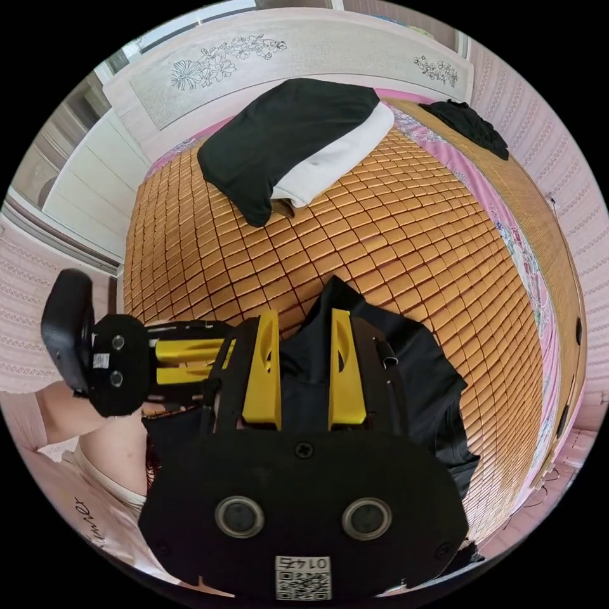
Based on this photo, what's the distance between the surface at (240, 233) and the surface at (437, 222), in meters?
My estimate is 0.320 meters.
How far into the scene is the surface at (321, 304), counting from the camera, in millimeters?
I'd estimate 209 millimeters.
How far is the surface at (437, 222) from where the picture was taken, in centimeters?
Roughly 22.7 centimeters.
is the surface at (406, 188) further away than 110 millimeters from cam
yep
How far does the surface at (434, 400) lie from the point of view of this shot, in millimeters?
184 millimeters.
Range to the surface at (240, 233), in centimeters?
Somewhere near 24.5 centimeters.
